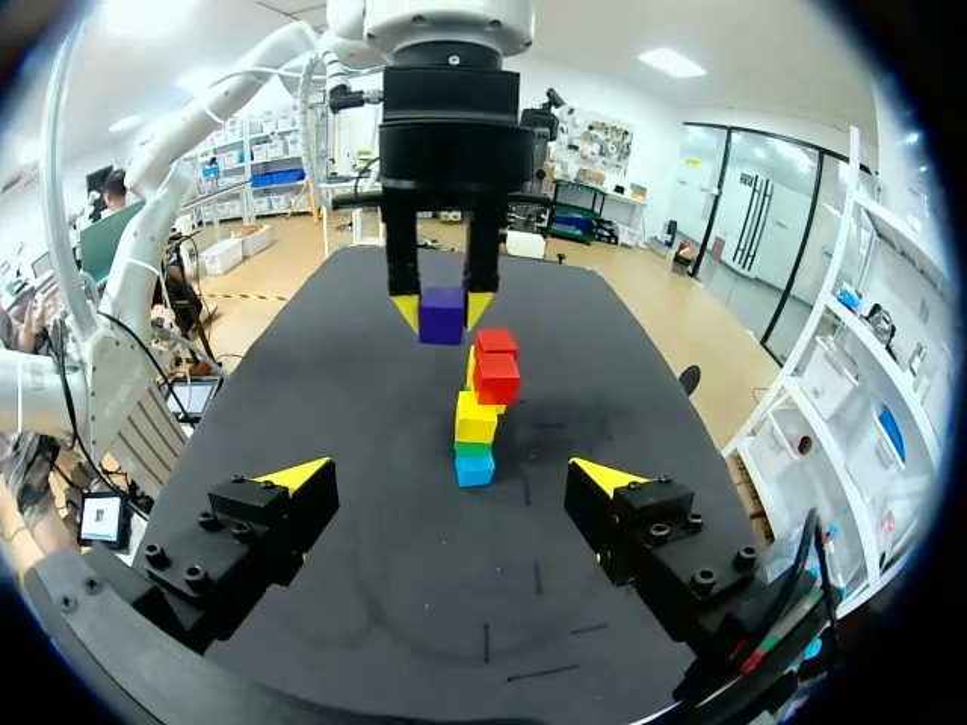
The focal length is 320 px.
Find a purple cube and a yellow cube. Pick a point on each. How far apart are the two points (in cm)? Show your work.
Purple cube: at (441, 302), depth ≈ 21.1 cm
Yellow cube: at (475, 419), depth ≈ 24.2 cm
Offset in the image plane ≈ 8.8 cm
Depth offset = 24.2 - 21.1 = 3.1 cm
Total distance = √(offset in the image plane² + depth offset²) = √(8.8² + 3.1²) = 9.3 cm
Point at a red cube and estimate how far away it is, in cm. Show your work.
Position in the image: (494, 373)
Opposite edges: (497, 354), (497, 404)
Span in pixels = 404 - 354 = 50 px
Real span ≈ 3.9 cm
Depth = focal length · real span / span in pixels = 320 · 3.9 / 50 = 25.0 cm
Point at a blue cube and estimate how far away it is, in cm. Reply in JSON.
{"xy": [475, 468], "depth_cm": 27.0}
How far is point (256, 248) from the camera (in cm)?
262.5
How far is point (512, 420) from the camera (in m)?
0.358
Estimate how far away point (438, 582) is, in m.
0.207
